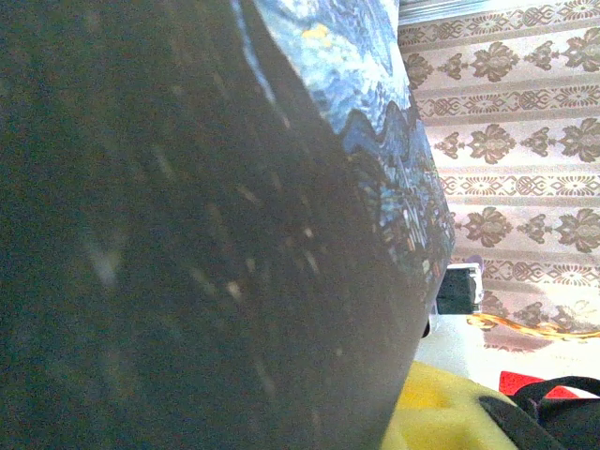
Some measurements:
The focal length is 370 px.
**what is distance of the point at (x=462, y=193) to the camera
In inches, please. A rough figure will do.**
The point at (x=462, y=193) sits about 25in away.

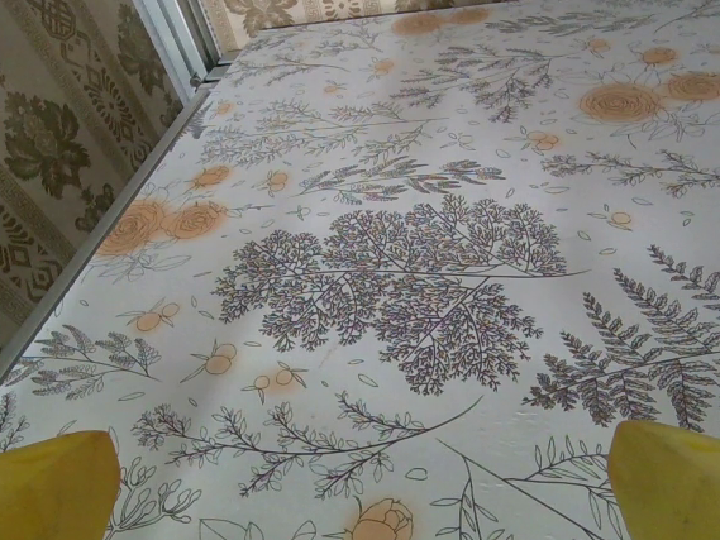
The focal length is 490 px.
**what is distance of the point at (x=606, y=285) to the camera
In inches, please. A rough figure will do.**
The point at (x=606, y=285) sits about 8in away.

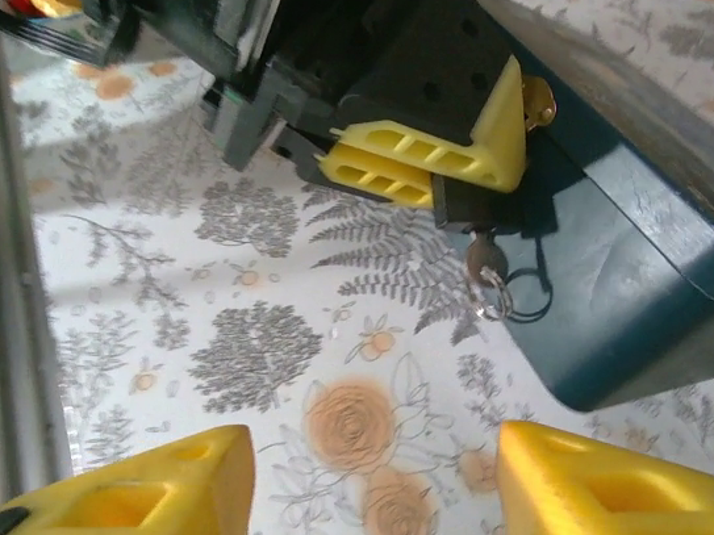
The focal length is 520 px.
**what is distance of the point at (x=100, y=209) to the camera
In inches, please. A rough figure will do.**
The point at (x=100, y=209) sits about 12in away.

